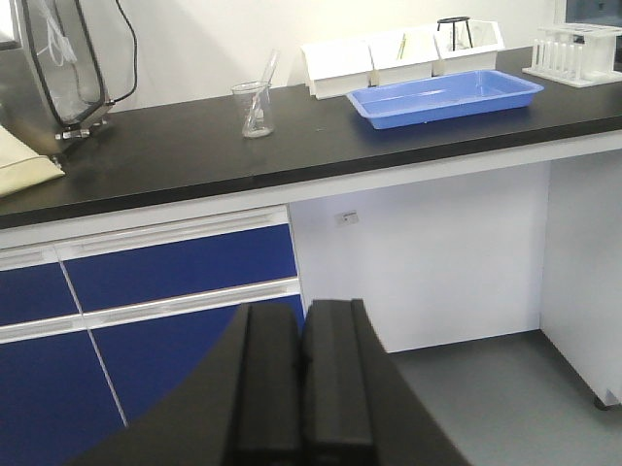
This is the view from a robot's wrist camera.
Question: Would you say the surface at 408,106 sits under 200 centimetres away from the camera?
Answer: Yes

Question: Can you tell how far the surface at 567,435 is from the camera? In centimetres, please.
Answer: 109 centimetres

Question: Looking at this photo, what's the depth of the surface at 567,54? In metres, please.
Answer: 0.98 metres

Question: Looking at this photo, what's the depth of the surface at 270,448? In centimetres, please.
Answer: 7 centimetres

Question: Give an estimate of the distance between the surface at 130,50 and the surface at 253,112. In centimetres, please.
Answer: 63 centimetres

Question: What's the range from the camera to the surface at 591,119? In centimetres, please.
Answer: 76 centimetres

